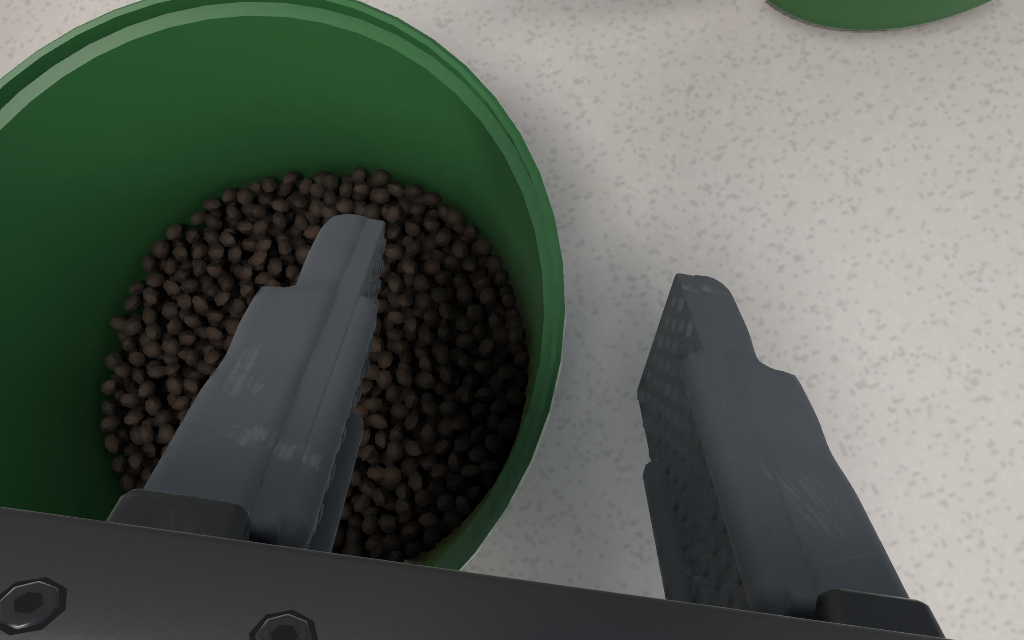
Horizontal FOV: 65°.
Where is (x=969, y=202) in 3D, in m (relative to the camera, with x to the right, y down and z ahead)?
(0.144, -0.037, 0.254)

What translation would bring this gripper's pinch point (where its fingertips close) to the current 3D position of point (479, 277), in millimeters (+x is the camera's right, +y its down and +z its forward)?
(-11, -10, 79)

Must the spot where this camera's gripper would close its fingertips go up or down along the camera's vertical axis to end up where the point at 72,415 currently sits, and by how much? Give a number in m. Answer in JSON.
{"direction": "down", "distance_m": 0.028}

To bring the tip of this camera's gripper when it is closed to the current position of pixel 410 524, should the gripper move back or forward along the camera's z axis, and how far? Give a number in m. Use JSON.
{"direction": "forward", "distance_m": 0.064}

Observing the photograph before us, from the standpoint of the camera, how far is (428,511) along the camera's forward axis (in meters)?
0.222

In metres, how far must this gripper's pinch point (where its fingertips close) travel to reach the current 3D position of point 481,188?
0.064

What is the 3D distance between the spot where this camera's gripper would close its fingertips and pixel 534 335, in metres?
0.046

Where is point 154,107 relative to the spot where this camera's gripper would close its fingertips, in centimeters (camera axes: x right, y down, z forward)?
(-9.4, -5.3, 5.6)

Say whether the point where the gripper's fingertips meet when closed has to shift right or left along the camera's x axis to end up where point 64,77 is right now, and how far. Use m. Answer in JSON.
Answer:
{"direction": "left", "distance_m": 0.106}

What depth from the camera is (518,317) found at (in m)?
0.230

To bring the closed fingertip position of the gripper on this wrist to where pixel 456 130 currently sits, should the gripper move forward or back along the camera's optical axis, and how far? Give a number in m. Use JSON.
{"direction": "forward", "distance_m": 0.040}

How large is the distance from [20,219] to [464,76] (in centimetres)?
12.0

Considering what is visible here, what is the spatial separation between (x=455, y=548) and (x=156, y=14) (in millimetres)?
139

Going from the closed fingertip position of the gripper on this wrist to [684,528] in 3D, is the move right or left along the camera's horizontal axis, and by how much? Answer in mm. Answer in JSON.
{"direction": "right", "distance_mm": 25}

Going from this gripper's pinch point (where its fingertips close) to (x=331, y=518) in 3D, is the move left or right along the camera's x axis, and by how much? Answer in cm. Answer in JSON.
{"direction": "left", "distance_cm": 2.6}

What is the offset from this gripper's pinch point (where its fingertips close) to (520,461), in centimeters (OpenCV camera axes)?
(0.0, 2.8, -0.2)

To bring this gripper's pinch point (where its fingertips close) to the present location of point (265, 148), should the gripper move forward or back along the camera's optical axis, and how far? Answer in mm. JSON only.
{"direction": "forward", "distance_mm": 84}

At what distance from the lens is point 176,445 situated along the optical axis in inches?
3.40

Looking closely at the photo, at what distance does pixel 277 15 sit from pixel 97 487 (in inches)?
5.25

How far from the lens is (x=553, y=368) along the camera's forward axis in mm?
154
